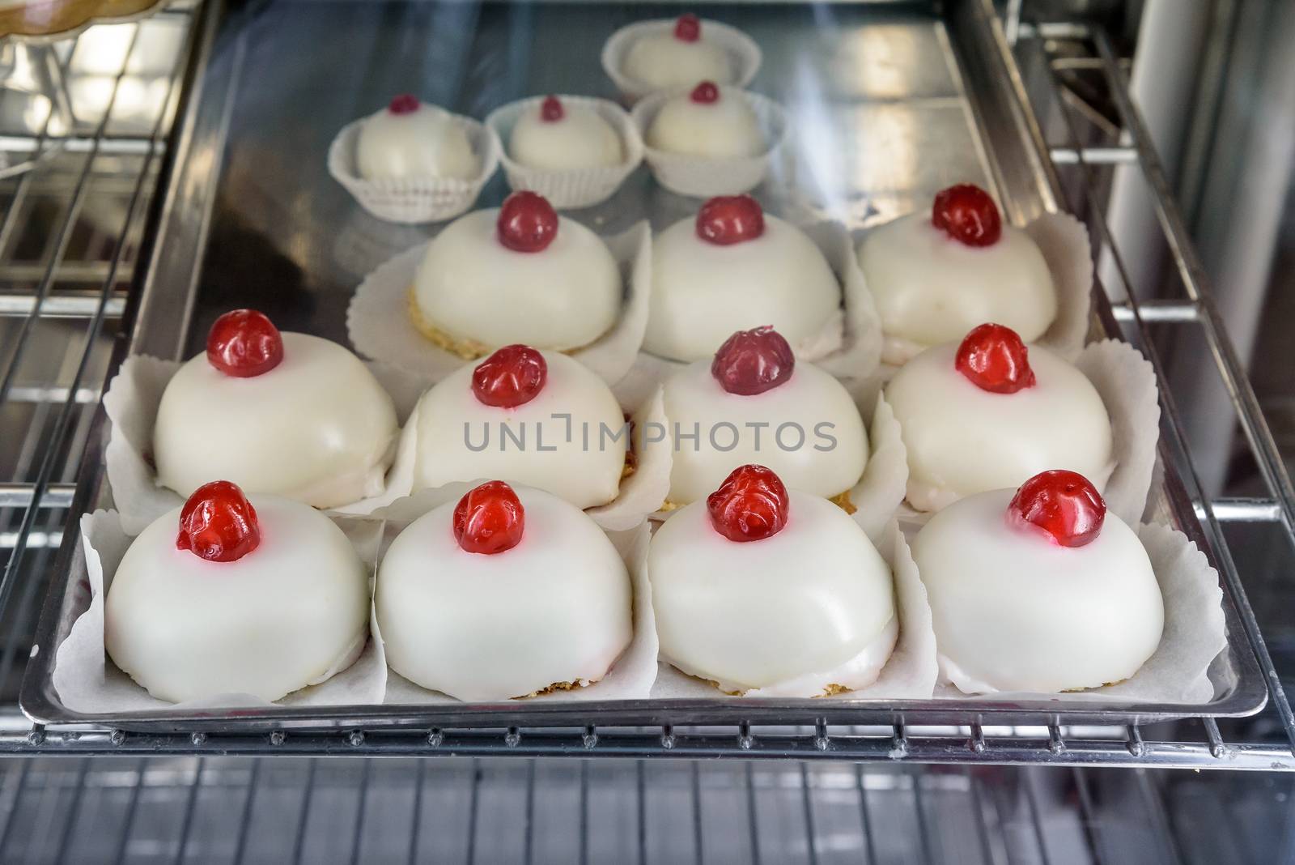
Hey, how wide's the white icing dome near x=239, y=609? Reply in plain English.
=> Somewhere near 70 millimetres.
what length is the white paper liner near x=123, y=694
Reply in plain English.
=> I make the white paper liner near x=123, y=694 about 84 millimetres.
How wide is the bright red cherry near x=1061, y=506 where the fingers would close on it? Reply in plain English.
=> It's about 24 millimetres across.
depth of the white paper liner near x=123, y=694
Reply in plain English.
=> Looks like 533 millimetres.
